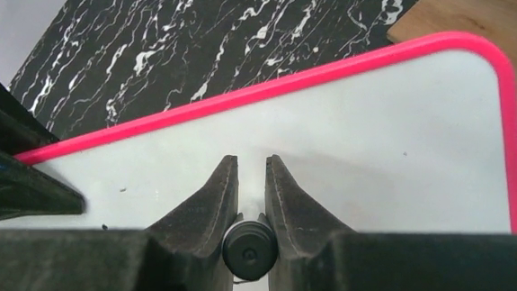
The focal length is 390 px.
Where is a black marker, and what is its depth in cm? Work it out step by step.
Pixel: (250, 250)
Edge pixels: (249, 220), (249, 280)
Apparent span = 280 − 220 = 60 px
True span ≈ 1.5 cm
Depth = focal length × true span / apparent span = 390 × 1.5 / 60 = 9.8 cm
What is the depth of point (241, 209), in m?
0.199
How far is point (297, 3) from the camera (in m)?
0.500
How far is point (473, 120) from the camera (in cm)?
16.1
